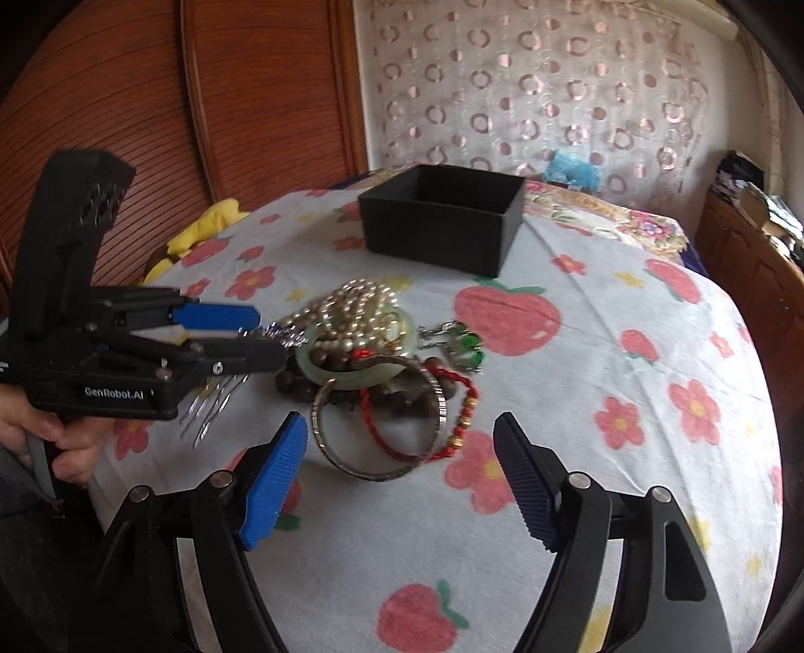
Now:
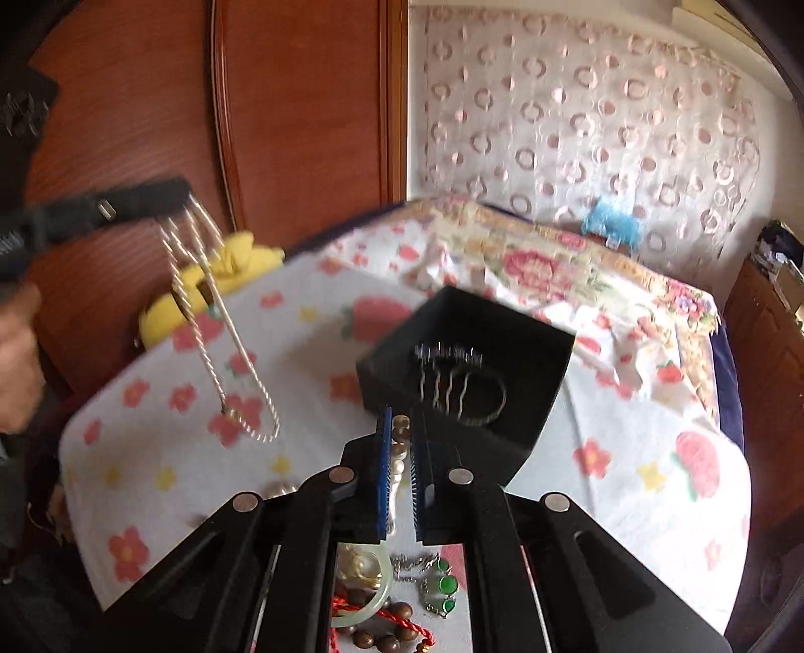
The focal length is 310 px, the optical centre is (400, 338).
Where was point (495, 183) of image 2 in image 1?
[454, 151]
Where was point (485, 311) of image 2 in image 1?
[452, 178]
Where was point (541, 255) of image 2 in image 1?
hidden
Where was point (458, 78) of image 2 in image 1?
[407, 57]
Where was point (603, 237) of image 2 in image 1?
[564, 184]
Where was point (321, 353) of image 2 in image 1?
[322, 232]
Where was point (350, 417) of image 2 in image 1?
[356, 255]
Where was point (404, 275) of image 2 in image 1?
hidden
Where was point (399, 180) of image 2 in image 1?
[361, 157]
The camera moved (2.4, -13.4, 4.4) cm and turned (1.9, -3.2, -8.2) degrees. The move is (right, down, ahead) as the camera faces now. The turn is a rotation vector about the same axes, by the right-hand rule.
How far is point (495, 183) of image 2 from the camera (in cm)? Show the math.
In image 1: (454, 151)
Lens distortion: too large to triangulate
Depth ≈ 182.3 cm
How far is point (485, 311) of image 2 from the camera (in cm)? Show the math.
In image 1: (452, 178)
Lens distortion: too large to triangulate
Depth ≈ 26.9 cm
